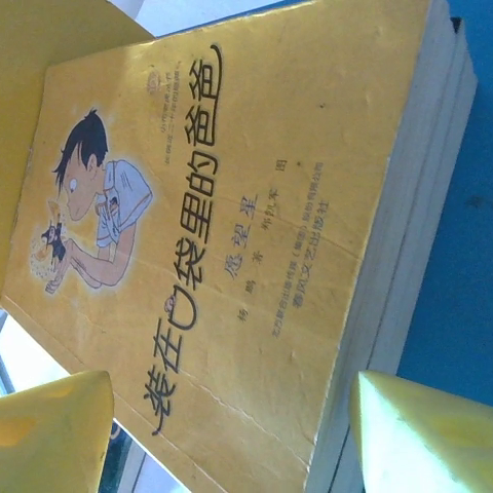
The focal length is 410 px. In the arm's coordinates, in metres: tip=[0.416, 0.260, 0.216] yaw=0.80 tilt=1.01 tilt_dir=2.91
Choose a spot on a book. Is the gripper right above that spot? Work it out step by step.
Book: at (237, 179)
Spot straight below the gripper: (265, 391)
Error right in the picture ≈ -0.004 m
Error up in the picture ≈ 0.060 m
Picture right, in the arm's axes = (cos(yaw), sin(yaw)) = (cos(0.80), sin(0.80)) = (0.697, 0.717)
Picture up, in the arm's axes = (-sin(yaw), cos(yaw)) = (-0.717, 0.697)
Move = error right × picture right + error up × picture up = -0.004 × (0.697, 0.717) + 0.060 × (-0.717, 0.697) = (-0.046, 0.039) m
Target = tip + move = (0.416, 0.260) + (-0.046, 0.039) = (0.370, 0.299) m
Length of the move = √((-0.046)² + 0.039²) = 0.060 m
Lined up (within 0.02 m)? 0.060 ≥ 0.02, so no
